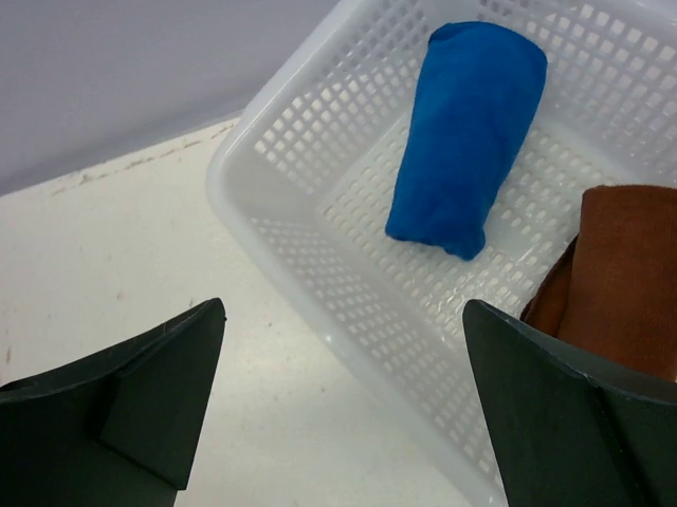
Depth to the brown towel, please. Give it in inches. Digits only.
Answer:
9.2
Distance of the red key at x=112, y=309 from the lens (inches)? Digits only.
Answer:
Not visible
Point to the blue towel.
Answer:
x=471, y=131
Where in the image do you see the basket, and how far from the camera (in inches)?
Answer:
x=217, y=185, 11.4 in
